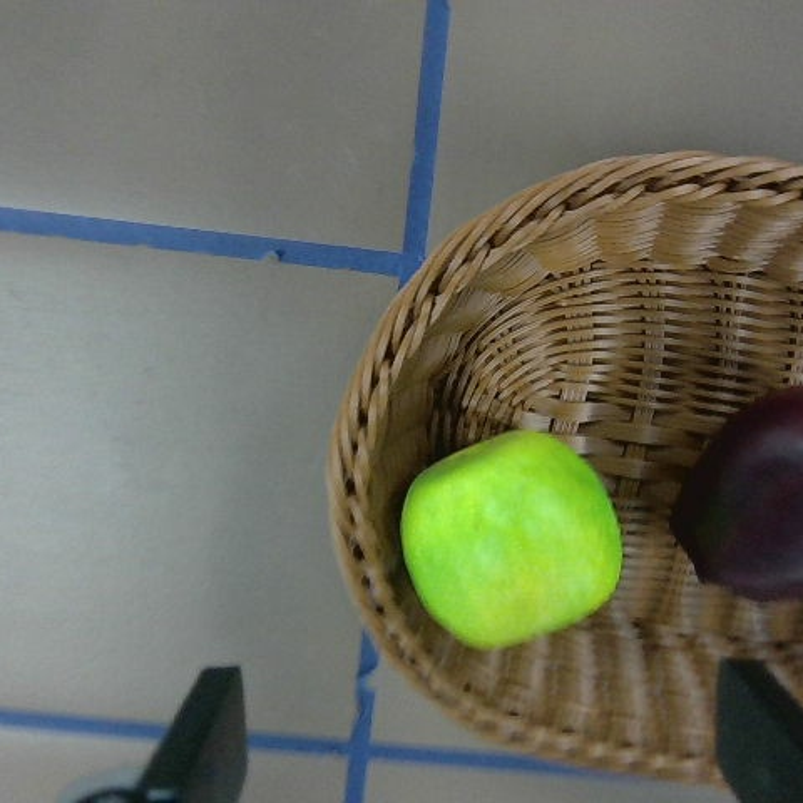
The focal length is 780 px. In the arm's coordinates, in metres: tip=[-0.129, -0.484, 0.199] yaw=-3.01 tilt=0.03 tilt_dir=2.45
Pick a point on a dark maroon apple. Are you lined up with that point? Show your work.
Dark maroon apple: pixel (795, 506)
Spot straight below the gripper: (445, 514)
Error right in the image ≈ 0.128 m
Error up in the image ≈ 0.001 m
Image right, in the arm's axes = (cos(yaw), sin(yaw)) = (cos(-3.01), sin(-3.01)) = (-0.991, -0.131)
Image up, in the arm's axes = (-sin(yaw), cos(yaw)) = (0.131, -0.991)
Move = error right × image right + error up × image up = 0.128 × (-0.991, -0.131) + 0.001 × (0.131, -0.991) = (-0.127, -0.018) m
Goal = tip + move = (-0.129, -0.484) + (-0.127, -0.018) = (-0.256, -0.502) m
Length of the move = √((-0.127)² + (-0.018)²) = 0.128 m
Lined up (within 0.02 m)? 0.128 ≥ 0.02, so no
